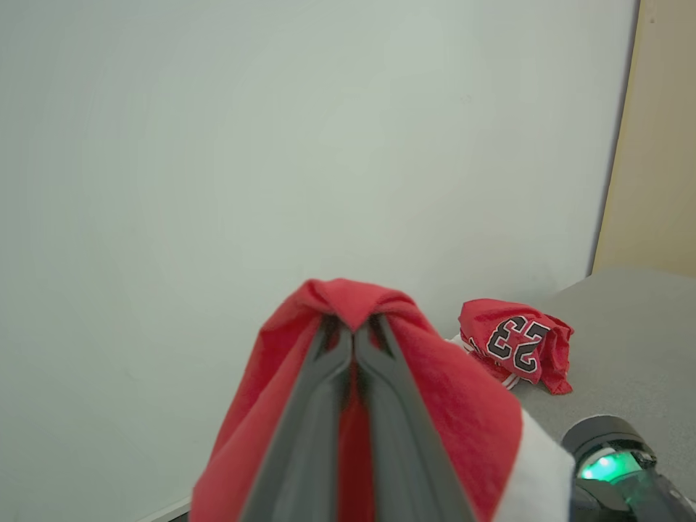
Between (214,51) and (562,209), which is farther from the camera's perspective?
(562,209)

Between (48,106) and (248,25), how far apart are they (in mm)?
310

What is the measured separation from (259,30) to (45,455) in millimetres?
746

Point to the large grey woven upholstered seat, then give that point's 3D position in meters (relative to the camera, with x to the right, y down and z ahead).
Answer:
[662,327], at (0.626, 0.132, 0.680)

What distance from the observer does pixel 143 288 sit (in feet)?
1.79

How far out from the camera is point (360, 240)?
2.588 ft

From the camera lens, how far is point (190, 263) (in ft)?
1.91

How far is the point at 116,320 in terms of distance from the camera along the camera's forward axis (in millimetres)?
532

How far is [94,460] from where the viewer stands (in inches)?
21.45

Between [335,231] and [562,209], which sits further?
[562,209]

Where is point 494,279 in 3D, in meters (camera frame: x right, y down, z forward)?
(0.477, 0.061, 1.151)

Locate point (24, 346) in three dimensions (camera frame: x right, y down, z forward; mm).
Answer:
(-452, 120, 467)

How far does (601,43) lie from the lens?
1.25 m

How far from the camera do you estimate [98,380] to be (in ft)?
1.74

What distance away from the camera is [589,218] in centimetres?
150.6

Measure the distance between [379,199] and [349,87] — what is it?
0.23 m

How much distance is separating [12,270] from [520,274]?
1.32 meters

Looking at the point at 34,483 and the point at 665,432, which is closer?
the point at 665,432
